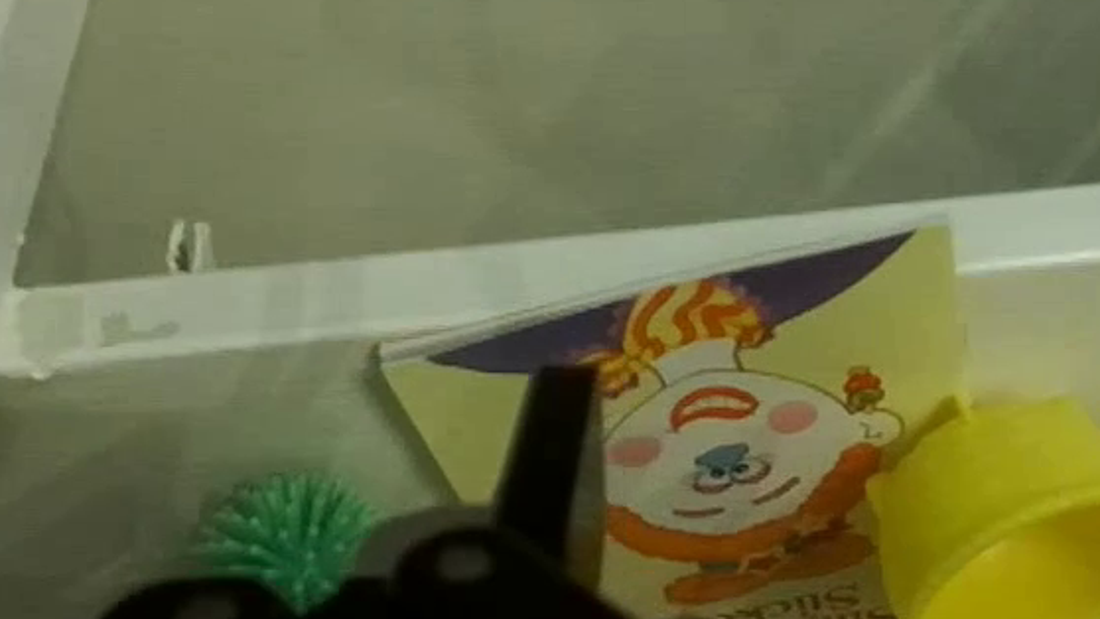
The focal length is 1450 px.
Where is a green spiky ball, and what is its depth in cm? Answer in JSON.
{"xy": [288, 533], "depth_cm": 26.1}
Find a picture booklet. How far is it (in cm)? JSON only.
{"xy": [736, 466], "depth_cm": 29.2}
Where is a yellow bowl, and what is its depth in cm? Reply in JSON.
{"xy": [1026, 533], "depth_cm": 28.3}
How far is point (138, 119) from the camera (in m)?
0.57
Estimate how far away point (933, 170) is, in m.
0.65
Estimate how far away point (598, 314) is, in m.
0.25
